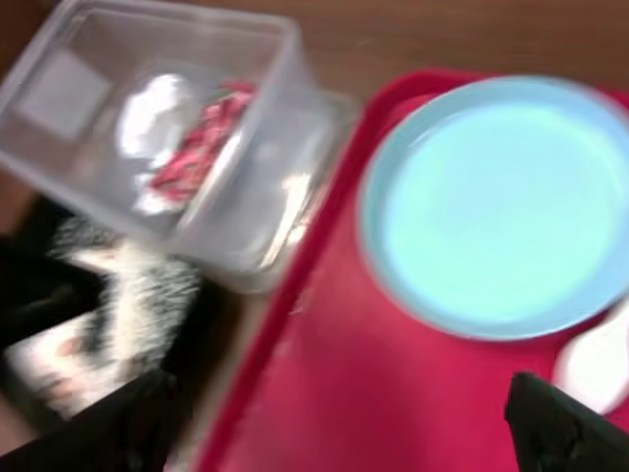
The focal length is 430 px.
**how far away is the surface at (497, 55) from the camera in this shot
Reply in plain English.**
The camera sees the surface at (497, 55) at a depth of 0.329 metres.

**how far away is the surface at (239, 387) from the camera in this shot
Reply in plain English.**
The camera sees the surface at (239, 387) at a depth of 0.316 metres.

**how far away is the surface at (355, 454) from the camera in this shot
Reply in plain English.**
The camera sees the surface at (355, 454) at a depth of 0.276 metres.

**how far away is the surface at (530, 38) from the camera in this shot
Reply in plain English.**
The camera sees the surface at (530, 38) at a depth of 0.323 metres.

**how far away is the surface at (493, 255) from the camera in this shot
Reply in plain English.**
The camera sees the surface at (493, 255) at a depth of 0.278 metres.

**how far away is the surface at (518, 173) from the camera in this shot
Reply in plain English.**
The camera sees the surface at (518, 173) at a depth of 0.288 metres.

